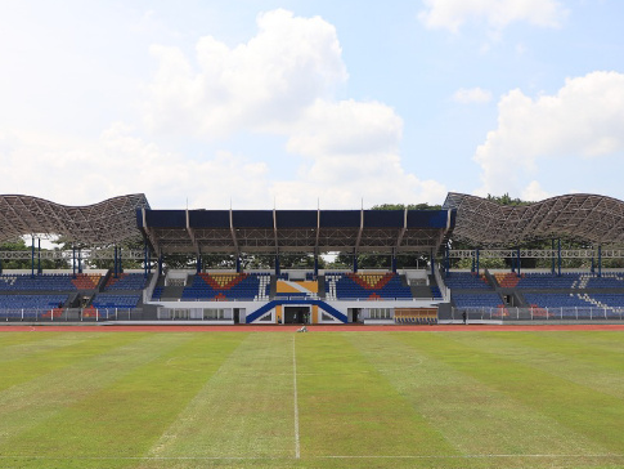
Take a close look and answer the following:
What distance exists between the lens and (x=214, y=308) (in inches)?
2465

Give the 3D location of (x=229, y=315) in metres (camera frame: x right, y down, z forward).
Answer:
(-8.43, 8.23, 61.96)

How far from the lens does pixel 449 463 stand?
1372cm

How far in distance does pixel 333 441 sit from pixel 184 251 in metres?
56.9

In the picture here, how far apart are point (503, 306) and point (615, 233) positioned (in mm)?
14555

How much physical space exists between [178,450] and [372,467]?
185 inches

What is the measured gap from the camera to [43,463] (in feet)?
43.9

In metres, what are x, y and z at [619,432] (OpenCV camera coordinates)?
(8.06, 5.20, 16.35)

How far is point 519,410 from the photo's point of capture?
19.0 metres

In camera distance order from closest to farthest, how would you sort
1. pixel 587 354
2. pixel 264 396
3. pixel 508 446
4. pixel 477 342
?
pixel 508 446
pixel 264 396
pixel 587 354
pixel 477 342

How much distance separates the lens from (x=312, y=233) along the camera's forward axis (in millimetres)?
66694

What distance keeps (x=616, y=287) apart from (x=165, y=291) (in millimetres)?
50434

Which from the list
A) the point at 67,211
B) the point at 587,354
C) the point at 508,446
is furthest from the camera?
the point at 67,211

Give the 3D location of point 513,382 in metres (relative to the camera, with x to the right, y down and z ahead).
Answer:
(7.87, 5.78, 24.19)

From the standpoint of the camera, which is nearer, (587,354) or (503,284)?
(587,354)

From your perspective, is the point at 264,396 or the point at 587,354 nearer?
the point at 264,396

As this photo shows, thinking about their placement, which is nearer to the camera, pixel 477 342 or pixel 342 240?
pixel 477 342

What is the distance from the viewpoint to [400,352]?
35178 millimetres

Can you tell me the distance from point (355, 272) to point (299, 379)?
150ft

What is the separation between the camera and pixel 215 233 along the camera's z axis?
2606 inches

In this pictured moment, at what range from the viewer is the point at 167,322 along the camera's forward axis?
2357 inches

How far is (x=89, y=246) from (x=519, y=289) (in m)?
48.3

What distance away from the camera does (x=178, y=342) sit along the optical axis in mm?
41607
